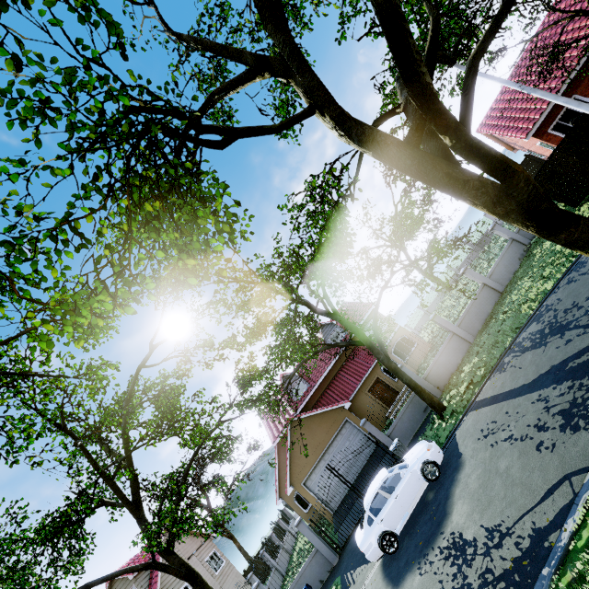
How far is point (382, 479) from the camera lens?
10.9 meters

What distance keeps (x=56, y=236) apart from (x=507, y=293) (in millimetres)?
19027

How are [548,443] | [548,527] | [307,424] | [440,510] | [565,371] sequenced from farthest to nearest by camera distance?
1. [307,424]
2. [440,510]
3. [565,371]
4. [548,443]
5. [548,527]

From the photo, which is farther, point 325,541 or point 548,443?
point 325,541

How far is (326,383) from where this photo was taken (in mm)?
26812

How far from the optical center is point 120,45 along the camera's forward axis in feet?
10.4

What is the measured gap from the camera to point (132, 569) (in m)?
11.4

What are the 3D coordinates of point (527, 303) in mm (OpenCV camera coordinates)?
(10187, 382, 12859)

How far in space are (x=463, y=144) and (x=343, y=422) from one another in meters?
19.7

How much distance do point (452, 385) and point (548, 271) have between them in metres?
6.70

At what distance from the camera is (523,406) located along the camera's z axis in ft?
27.7

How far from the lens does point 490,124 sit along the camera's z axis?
72.6 ft

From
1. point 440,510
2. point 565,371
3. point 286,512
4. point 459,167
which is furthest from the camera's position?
point 286,512

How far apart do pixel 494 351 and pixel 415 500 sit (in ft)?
23.3

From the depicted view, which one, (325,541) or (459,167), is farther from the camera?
(325,541)

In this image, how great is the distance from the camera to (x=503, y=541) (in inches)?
240

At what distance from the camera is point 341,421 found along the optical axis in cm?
2009

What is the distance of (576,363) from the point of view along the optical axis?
7.51 metres

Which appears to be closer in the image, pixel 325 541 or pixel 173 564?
pixel 173 564

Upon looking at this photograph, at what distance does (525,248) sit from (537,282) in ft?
21.3

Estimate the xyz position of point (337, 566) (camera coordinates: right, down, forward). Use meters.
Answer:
(1.99, 12.65, 13.70)

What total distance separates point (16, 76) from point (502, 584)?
11.0 metres

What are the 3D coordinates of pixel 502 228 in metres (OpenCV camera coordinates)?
(13.16, -4.17, 18.67)
